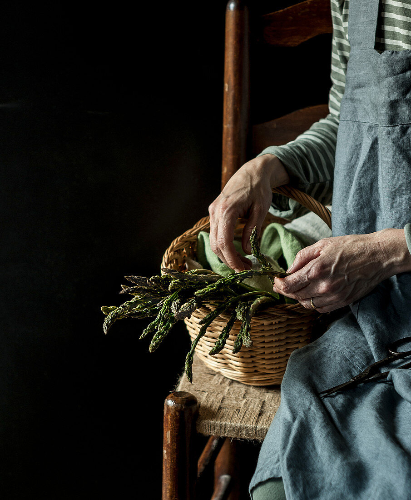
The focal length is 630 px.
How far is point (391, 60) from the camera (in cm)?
79.6
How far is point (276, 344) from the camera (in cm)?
83.2
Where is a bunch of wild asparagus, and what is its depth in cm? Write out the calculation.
Location: (191, 296)
Edge pixels: (106, 314), (278, 295)
Size in pixels = √((278 − 106)² + (314 − 295)²) = 173 px
True size ≈ 21.3 cm
Depth = focal length × true size / size in pixels = 630 × 21.3 / 173 = 77.6 cm
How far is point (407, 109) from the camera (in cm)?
79.4
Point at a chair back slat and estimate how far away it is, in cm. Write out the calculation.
Location: (285, 127)
Edge pixels: (252, 144), (327, 107)
Size in pixels = √((327 − 252)² + (144 − 107)²) = 84 px
True size ≈ 15.0 cm
Depth = focal length × true size / size in pixels = 630 × 15.0 / 84 = 112.5 cm
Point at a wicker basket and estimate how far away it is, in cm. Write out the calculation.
Location: (264, 322)
Edge pixels: (237, 222), (263, 384)
Size in pixels = √((263 − 237)² + (384 − 222)²) = 164 px
True size ≈ 22.0 cm
Depth = focal length × true size / size in pixels = 630 × 22.0 / 164 = 84.5 cm
